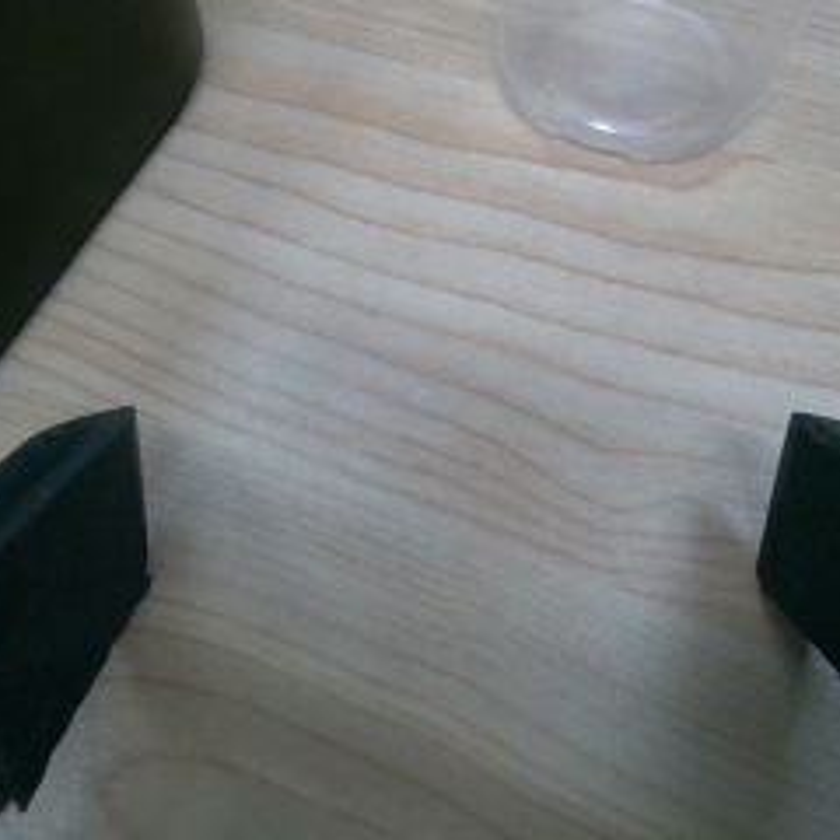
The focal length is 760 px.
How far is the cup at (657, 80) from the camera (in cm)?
14.3
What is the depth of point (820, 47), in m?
0.146
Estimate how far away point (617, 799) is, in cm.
8.8
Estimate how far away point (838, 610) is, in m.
0.077
